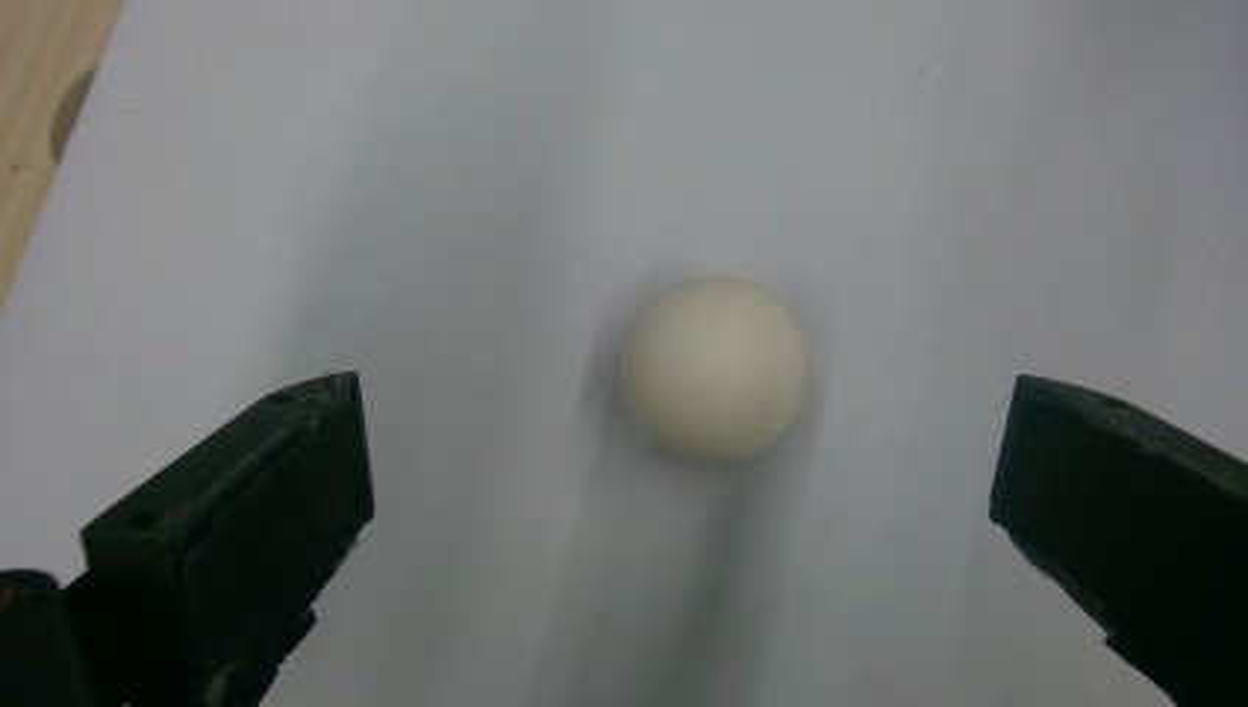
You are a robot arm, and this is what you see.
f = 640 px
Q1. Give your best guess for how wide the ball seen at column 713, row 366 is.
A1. 3.9 centimetres

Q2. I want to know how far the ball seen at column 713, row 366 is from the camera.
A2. 12.4 centimetres

